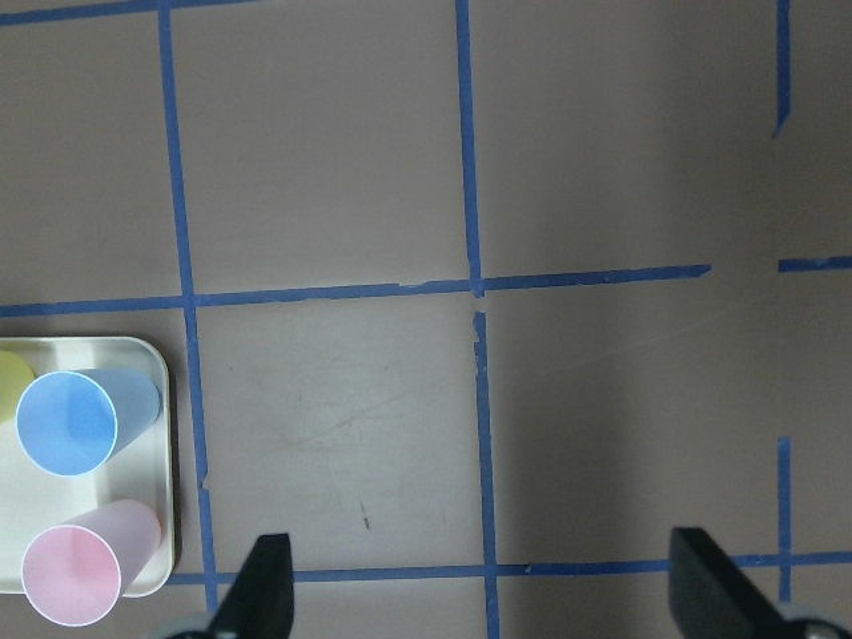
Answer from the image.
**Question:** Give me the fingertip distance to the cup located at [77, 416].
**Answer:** 0.431 m.

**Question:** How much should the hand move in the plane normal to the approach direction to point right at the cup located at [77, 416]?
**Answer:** 0.287 m left and 0.050 m down.

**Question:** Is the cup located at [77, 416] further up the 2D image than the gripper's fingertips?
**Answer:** Yes.

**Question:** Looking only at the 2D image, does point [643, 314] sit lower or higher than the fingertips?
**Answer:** Higher.

